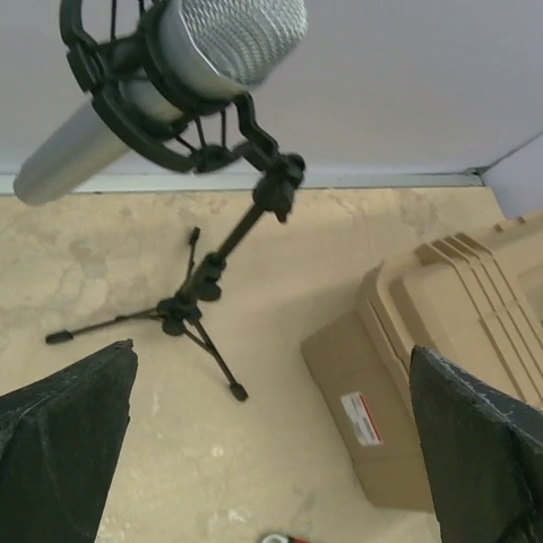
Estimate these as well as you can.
Measuring sideways from the tripod at x=177, y=311, which edge of the frame, left or right, could a ruler reach in the shortest distance?
A) right
B) left
B
A list sorted from nearest to farthest from the camera puts the tripod at x=177, y=311 before the microphone at x=173, y=72. Is that order wrong or correct?
A) correct
B) wrong
B
Moving straight from the camera at a steady speed, which of the tripod at x=177, y=311 or the microphone at x=173, y=72 would be reached later?
A) the microphone
B) the tripod
B
Should someone behind the camera, looking the same way, grab the microphone at x=173, y=72 with their right or left hand if they want to reach across their body?
A) left
B) right
B
